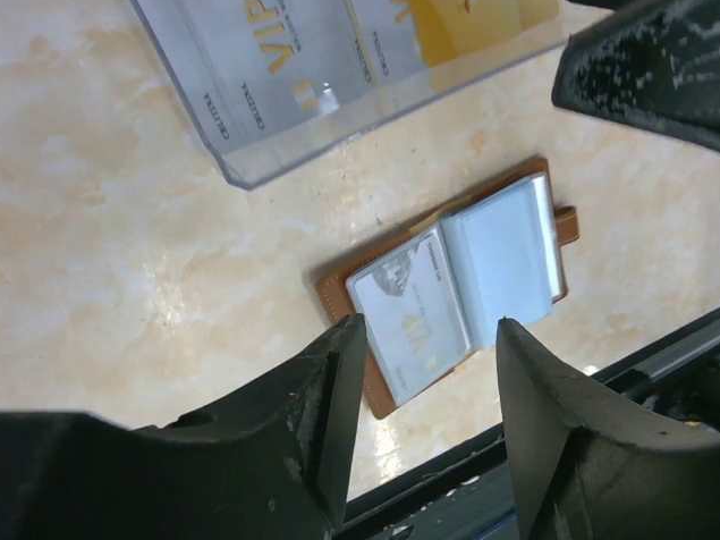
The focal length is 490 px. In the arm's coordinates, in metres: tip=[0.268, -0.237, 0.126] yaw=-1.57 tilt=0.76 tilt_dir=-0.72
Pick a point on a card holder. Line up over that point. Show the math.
Card holder: pixel (333, 273)
Going straight down, the gripper lands at: (305, 244)
Gap right in the picture ~ 0.011 m
Gap up in the picture ~ -0.015 m
Picture right, in the arm's axes = (cos(yaw), sin(yaw)) = (cos(-1.57), sin(-1.57)) = (0.001, -1.000)
Picture up, in the arm's axes = (-sin(yaw), cos(yaw)) = (1.000, 0.001)
Move = gap right * picture right + gap up * picture up = 0.011 * (0.001, -1.000) + (-0.015) * (1.000, 0.001) = (-0.015, -0.011) m
New position = tip + move = (0.268, -0.237) + (-0.015, -0.011) = (0.253, -0.248) m
Length of the move = sqrt((-0.015)**2 + (-0.011)**2) = 0.019 m
Lined up before moving (within 0.02 m)? 0.019 < 0.02, so yes
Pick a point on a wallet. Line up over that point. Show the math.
Wallet: pixel (481, 211)
Going straight down, the gripper lands at: (305, 244)
Gap right in the picture ~ 0.097 m
Gap up in the picture ~ 0.009 m
Picture right, in the arm's axes = (cos(yaw), sin(yaw)) = (cos(-1.57), sin(-1.57)) = (0.001, -1.000)
Picture up, in the arm's axes = (-sin(yaw), cos(yaw)) = (1.000, 0.001)
Move = gap right * picture right + gap up * picture up = 0.097 * (0.001, -1.000) + 0.009 * (1.000, 0.001) = (0.009, -0.097) m
New position = tip + move = (0.268, -0.237) + (0.009, -0.097) = (0.277, -0.334) m
Length of the move = sqrt(0.009**2 + (-0.097)**2) = 0.097 m
Lined up before moving (within 0.02 m)? 0.097 >= 0.02, so no
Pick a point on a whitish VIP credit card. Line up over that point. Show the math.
Whitish VIP credit card: pixel (400, 289)
Going straight down, the gripper lands at: (305, 244)
Gap right in the picture ~ 0.047 m
Gap up in the picture ~ -0.029 m
Picture right, in the arm's axes = (cos(yaw), sin(yaw)) = (cos(-1.57), sin(-1.57)) = (0.001, -1.000)
Picture up, in the arm's axes = (-sin(yaw), cos(yaw)) = (1.000, 0.001)
Move = gap right * picture right + gap up * picture up = 0.047 * (0.001, -1.000) + (-0.029) * (1.000, 0.001) = (-0.029, -0.047) m
New position = tip + move = (0.268, -0.237) + (-0.029, -0.047) = (0.239, -0.284) m
Length of the move = sqrt((-0.029)**2 + (-0.047)**2) = 0.055 m
Lined up before moving (within 0.02 m)? 0.055 >= 0.02, so no
